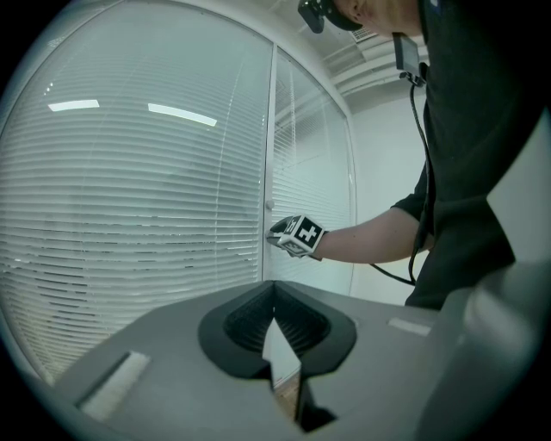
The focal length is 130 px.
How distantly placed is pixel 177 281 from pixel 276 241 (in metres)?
0.291

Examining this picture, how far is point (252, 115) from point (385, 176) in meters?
1.186

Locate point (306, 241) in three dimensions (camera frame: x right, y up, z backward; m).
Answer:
(0.065, -0.046, -0.269)

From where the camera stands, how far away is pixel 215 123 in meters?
0.317

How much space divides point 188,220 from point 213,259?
0.123 meters

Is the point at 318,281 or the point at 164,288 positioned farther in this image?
the point at 318,281

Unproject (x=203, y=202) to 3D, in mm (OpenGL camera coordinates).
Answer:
(-191, 45, -314)

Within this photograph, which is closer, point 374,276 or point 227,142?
point 227,142

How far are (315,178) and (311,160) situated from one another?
3.67 inches

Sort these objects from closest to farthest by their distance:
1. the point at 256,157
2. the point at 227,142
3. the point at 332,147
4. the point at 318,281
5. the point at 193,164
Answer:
the point at 193,164 < the point at 227,142 < the point at 256,157 < the point at 318,281 < the point at 332,147

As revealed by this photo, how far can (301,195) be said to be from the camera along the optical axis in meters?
0.558

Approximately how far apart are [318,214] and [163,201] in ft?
2.054

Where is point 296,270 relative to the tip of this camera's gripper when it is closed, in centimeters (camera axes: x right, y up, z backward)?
(8.0, -16.7, -42.6)

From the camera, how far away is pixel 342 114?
961 millimetres

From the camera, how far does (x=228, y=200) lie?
35.8cm

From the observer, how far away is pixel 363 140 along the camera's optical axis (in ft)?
3.486

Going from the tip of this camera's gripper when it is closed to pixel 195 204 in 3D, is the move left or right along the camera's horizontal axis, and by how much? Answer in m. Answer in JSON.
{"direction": "left", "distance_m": 0.216}

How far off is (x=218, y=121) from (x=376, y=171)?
1.287 m

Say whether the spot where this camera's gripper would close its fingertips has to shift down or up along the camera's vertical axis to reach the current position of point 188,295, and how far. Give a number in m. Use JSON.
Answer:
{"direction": "down", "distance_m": 0.147}

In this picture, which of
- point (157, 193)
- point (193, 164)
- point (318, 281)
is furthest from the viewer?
point (318, 281)

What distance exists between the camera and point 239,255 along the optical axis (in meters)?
0.381

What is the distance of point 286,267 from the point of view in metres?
0.499

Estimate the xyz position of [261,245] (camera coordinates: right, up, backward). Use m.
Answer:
(-0.050, -0.086, -0.426)

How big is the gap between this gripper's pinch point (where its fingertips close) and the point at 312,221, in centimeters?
18.8

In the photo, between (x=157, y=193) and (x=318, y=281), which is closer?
(x=157, y=193)

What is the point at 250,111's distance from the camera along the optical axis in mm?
385

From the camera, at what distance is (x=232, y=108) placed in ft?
1.129
